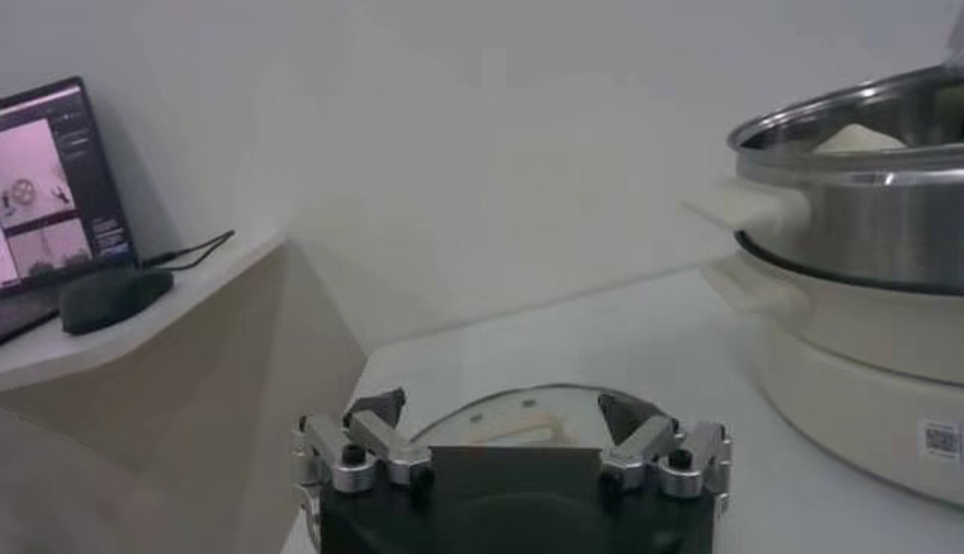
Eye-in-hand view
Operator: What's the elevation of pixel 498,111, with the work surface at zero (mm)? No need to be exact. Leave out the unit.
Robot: 266
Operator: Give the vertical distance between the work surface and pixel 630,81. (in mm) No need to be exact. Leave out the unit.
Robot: 259
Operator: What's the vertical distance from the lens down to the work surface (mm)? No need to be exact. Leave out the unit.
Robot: 297
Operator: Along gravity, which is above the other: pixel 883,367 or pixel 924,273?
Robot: pixel 924,273
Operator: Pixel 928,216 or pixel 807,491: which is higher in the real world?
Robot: pixel 928,216
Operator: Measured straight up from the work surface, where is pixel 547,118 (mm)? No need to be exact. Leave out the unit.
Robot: 242
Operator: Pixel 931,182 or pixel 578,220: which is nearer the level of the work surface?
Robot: pixel 578,220
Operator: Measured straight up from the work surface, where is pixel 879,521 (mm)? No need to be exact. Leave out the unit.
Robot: 0
